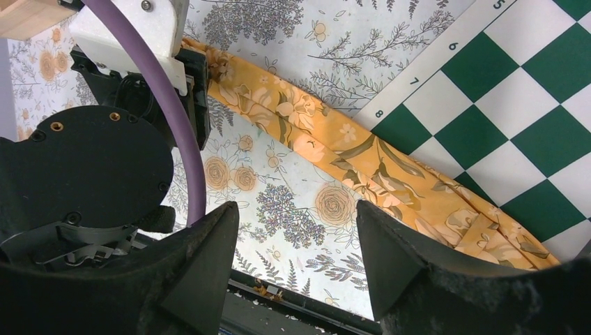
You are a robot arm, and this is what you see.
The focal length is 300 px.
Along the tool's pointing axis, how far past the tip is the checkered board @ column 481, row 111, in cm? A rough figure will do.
about 10 cm
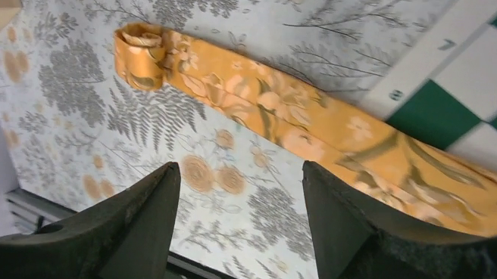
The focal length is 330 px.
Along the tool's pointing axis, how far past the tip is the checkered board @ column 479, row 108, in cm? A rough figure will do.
about 4 cm
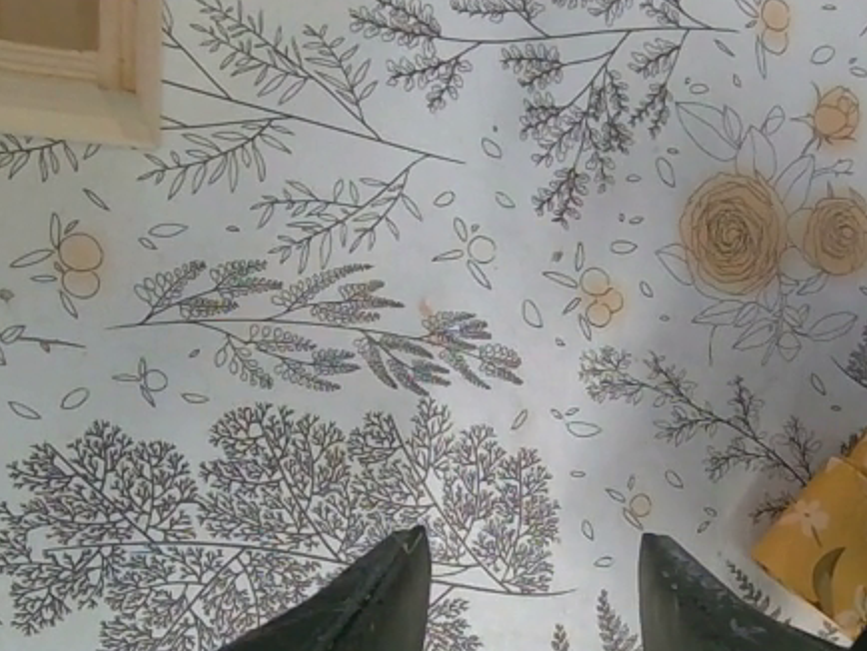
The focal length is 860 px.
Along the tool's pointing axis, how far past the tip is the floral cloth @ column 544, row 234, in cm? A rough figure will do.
about 13 cm
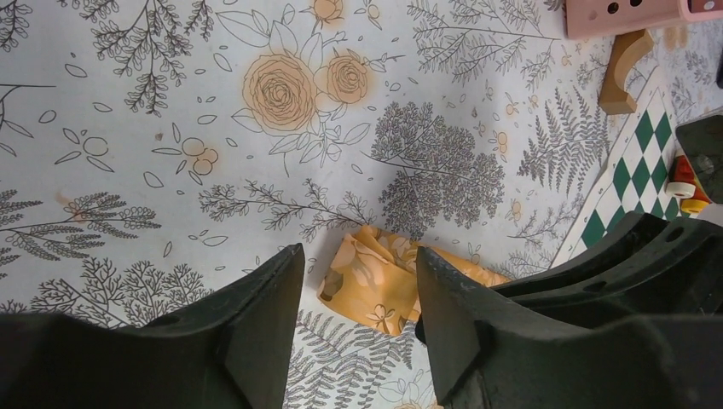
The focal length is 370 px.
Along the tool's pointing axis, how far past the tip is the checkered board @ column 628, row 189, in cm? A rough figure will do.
about 20 cm
